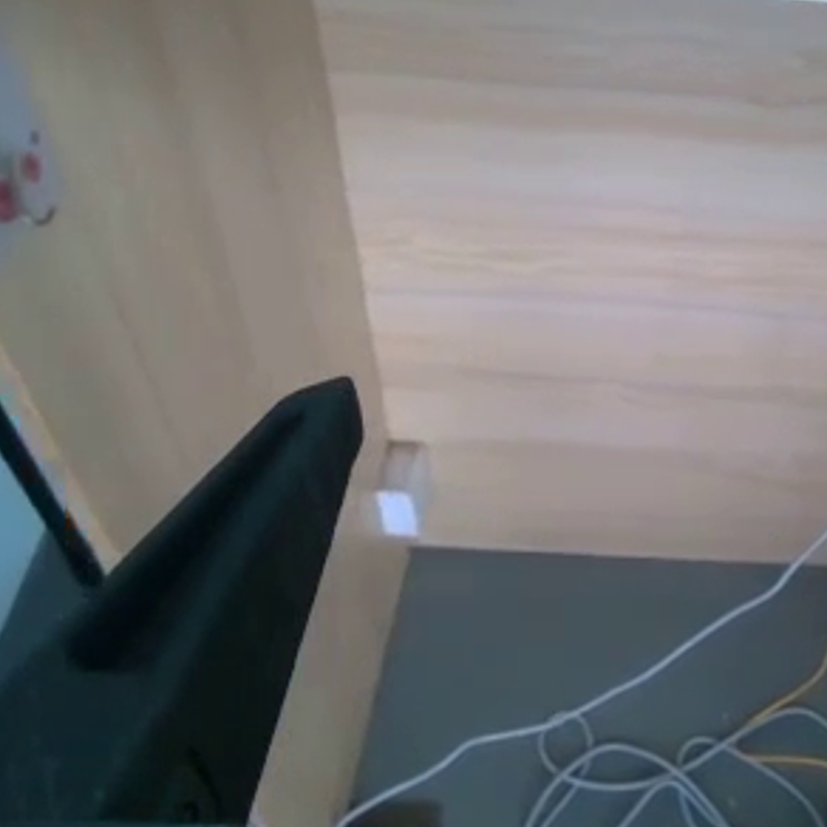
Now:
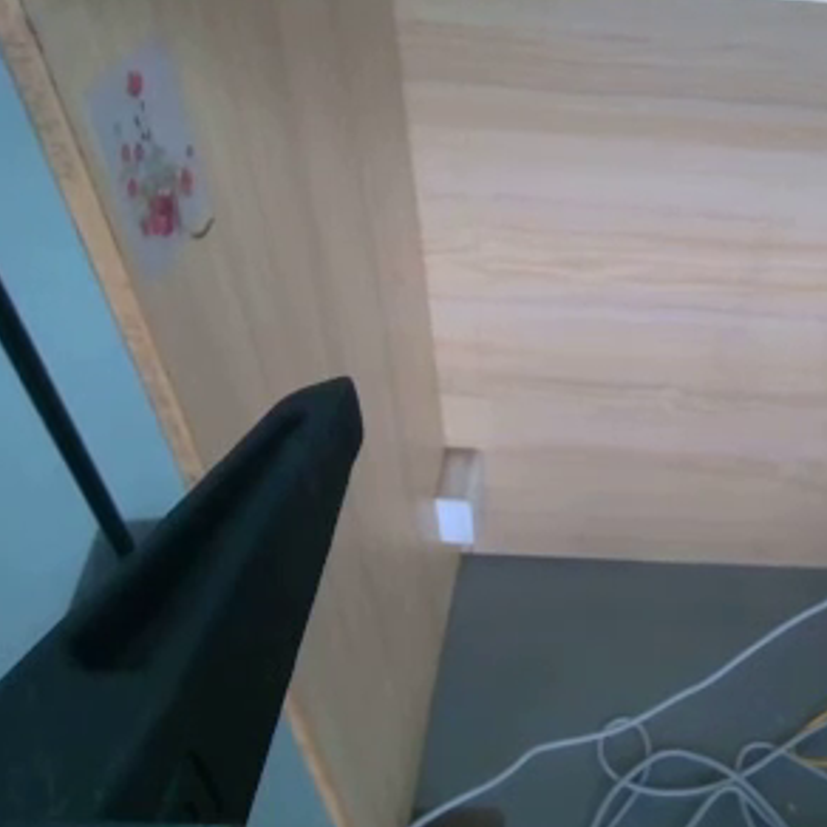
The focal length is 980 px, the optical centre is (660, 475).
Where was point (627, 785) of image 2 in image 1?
[566, 779]
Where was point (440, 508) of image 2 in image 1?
[382, 501]
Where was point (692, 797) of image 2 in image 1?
[631, 791]
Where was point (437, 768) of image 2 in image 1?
[377, 761]
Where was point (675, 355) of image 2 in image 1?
[614, 348]
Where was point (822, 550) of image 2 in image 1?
[766, 544]
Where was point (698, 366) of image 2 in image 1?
[638, 360]
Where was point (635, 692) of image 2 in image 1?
[579, 686]
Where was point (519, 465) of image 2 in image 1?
[464, 459]
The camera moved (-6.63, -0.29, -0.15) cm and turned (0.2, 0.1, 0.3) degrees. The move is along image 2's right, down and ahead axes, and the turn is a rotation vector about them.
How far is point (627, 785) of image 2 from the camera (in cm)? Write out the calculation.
In image 1: (566, 779)
Lens distortion: small
Corrected for the turn = (566, 779) rotated by (-0.2, -0.1, -0.3) degrees = (566, 783)
Parallax in x = 566 - 627 = -61 px
Pixels from centre = 566 - 660 = -94 px
Depth = (focal length × move right - pixels from centre × move ahead) / parallax = (980 × (-6.63) - (-94) × (-0.15)) / (-61) = (-6497.4 - 14.1) / (-61) = -6511.5 / (-61) = 106.7 cm
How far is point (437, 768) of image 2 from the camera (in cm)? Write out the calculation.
In image 1: (377, 761)
Lens distortion: small
Corrected for the turn = (377, 761) rotated by (-0.2, -0.1, -0.3) degrees = (376, 766)
Parallax in x = 376 - 437 = -61 px
Pixels from centre = 376 - 660 = -284 px
Depth = (focal length × move right - pixels from centre × move ahead) / parallax = (980 × (-6.63) - (-284) × (-0.15)) / (-61) = (-6497.4 - 42.6) / (-61) = -6540 / (-61) = 107.2 cm
